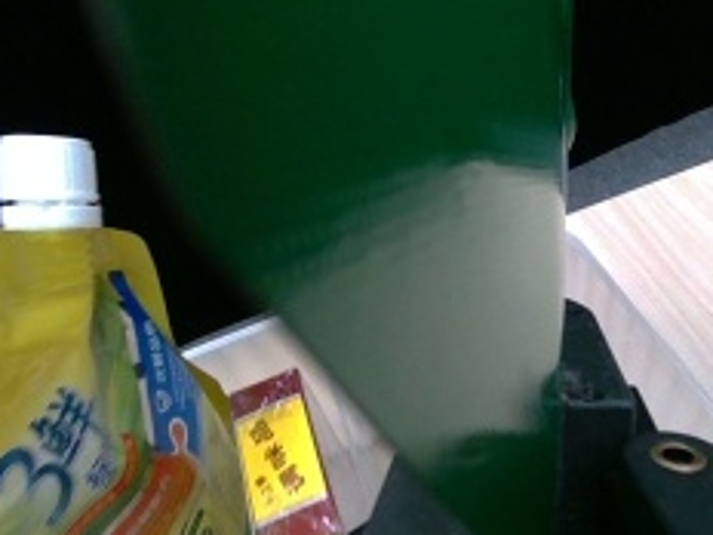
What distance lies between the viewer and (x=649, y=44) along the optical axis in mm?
983

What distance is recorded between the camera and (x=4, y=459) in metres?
0.159

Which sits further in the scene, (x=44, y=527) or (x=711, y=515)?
(x=44, y=527)

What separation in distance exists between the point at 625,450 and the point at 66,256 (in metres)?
0.143

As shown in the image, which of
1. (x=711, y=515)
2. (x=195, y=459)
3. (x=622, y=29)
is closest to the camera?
(x=711, y=515)

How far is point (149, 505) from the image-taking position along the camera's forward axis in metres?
0.200

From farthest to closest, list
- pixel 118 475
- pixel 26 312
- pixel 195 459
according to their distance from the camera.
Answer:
pixel 195 459 > pixel 118 475 > pixel 26 312

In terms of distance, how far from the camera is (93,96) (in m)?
0.789

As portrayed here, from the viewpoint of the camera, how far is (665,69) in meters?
1.022

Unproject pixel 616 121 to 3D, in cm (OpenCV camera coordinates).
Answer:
(43.1, -24.3, 106.5)

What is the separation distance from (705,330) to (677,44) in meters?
0.836

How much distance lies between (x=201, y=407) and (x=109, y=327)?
54 mm

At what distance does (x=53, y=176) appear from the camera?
0.168 metres

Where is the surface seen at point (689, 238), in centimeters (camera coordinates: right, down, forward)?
(19.8, -1.8, 37.3)

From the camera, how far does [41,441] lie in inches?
6.57

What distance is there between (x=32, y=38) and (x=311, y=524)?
2.329ft

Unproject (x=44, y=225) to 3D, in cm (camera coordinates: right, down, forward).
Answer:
(-7.1, -0.9, 16.8)

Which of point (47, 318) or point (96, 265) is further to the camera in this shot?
point (96, 265)

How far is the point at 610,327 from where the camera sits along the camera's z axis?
0.263 meters

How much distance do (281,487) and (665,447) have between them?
13.5 centimetres

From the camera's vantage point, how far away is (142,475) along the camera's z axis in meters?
0.198

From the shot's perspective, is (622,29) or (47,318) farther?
(622,29)
